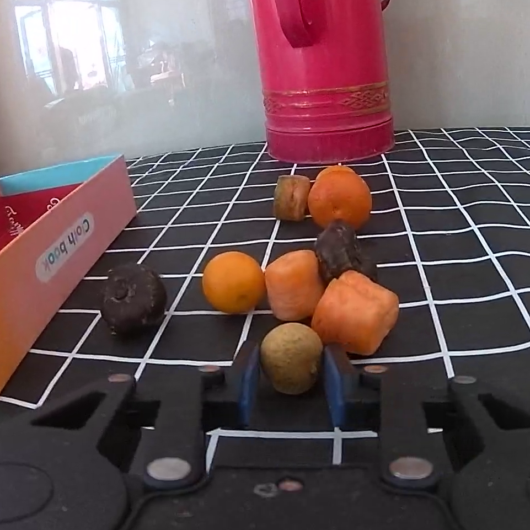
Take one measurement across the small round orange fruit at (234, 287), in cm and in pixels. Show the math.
Physical span ≈ 3.1 cm
Edges: (234, 251), (234, 313)
Span in the image = 313 − 251 = 62 px
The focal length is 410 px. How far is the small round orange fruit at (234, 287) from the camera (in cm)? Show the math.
Depth = focal length × physical span ÷ span in the image = 410 × 3.1 ÷ 62 = 20.5 cm
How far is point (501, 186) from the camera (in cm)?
31.7
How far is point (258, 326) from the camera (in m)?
0.20
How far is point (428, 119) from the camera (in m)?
0.53
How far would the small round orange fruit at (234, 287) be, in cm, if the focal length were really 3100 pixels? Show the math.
Depth = focal length × physical span ÷ span in the image = 3100 × 3.1 ÷ 62 = 155.0 cm
